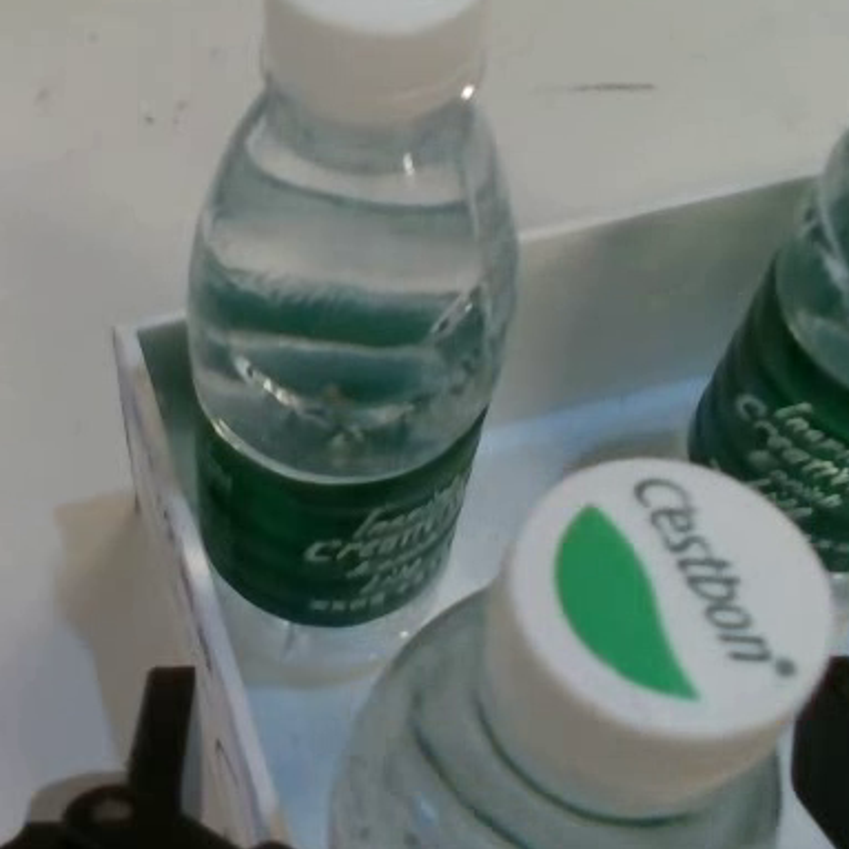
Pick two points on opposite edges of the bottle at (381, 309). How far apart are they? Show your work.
Actual span ~ 5.8 cm
Opposite edges: (189, 309), (510, 309)
Apparent span = 510 - 189 = 321 px
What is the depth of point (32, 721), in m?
0.332
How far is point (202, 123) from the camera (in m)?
0.459
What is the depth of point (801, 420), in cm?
27.8
